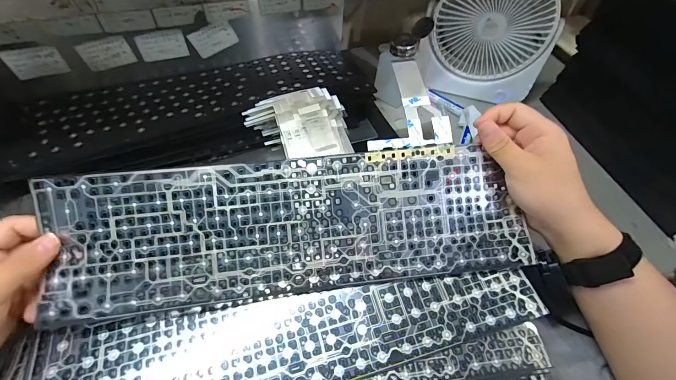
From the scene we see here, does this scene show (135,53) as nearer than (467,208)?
No

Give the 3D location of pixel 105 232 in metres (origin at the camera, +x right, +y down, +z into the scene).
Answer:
(-0.198, 0.036, 0.281)

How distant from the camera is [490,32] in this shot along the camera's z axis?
1.576ft

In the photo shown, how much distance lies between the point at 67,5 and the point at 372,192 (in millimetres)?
291

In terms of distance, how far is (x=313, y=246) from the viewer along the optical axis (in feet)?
0.993

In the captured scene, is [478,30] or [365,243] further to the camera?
[478,30]

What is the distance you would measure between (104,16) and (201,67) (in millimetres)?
128

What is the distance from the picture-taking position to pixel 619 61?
1.429 ft

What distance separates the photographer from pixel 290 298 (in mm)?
303

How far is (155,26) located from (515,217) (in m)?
0.492

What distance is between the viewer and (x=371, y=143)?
30.9 cm

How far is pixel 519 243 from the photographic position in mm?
314

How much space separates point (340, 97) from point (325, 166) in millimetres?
180

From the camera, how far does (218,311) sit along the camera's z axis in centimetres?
29.5

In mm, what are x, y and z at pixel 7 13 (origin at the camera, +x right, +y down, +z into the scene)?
(-254, -136, 253)

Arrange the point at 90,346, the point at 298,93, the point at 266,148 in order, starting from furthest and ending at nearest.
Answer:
the point at 266,148 > the point at 298,93 > the point at 90,346

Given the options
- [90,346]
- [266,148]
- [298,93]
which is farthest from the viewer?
[266,148]

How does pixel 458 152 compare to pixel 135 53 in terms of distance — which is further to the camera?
pixel 135 53

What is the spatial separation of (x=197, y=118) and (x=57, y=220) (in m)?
0.201

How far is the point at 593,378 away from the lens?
0.310 metres

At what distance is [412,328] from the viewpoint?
0.957ft

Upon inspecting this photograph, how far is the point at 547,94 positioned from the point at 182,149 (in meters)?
0.582

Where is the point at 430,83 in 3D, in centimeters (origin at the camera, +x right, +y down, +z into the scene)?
(15.8, -18.1, 56.2)
